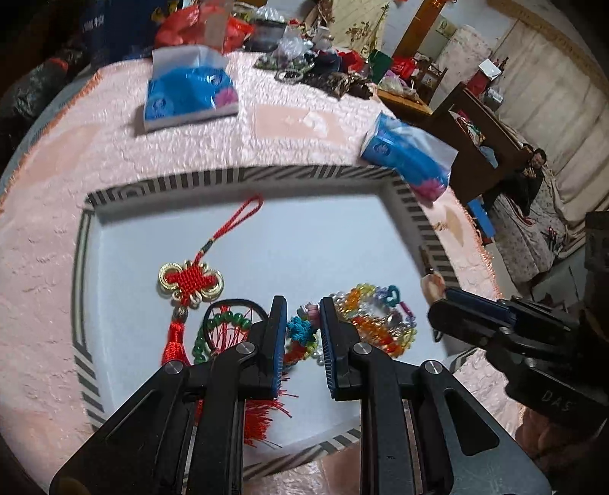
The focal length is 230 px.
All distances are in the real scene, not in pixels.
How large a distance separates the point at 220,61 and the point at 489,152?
80.0cm

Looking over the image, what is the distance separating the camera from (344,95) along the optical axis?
423 mm

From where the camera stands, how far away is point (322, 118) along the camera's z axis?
33.7 centimetres

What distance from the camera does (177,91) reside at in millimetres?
217

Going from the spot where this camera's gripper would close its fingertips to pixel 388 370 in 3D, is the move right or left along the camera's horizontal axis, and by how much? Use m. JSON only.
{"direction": "right", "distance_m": 0.029}

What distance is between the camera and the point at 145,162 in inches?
8.17

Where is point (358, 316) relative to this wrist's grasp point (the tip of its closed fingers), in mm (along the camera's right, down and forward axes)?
(47, 19, 50)

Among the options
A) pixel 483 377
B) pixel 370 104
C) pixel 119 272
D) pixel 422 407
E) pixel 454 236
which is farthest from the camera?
pixel 370 104

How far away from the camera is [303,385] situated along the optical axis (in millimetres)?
155

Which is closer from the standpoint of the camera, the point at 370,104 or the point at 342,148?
the point at 342,148

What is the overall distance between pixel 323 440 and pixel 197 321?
0.416 ft

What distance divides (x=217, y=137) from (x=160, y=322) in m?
0.219

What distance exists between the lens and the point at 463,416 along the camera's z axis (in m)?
0.043

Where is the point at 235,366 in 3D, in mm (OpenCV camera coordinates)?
(-22, 39, 68)

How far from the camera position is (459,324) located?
104 mm

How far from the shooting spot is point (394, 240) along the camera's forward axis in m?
0.249

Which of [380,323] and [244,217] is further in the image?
[244,217]

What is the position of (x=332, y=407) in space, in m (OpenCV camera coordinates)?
(0.024, 0.123, 0.152)

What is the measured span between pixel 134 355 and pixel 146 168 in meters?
0.189

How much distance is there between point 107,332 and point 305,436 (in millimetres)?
171

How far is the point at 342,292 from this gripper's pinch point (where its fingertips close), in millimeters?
79

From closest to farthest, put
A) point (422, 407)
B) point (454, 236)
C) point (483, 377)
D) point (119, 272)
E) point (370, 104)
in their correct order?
point (422, 407) < point (119, 272) < point (483, 377) < point (454, 236) < point (370, 104)

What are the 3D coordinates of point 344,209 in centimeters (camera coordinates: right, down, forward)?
(4.6, -4.3, 24.6)

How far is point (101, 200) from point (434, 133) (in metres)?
0.989

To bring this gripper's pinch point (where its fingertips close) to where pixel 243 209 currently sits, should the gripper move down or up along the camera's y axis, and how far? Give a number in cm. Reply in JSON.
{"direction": "up", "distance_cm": 7.2}

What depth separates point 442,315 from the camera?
0.375ft

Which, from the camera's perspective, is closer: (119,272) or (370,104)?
(119,272)
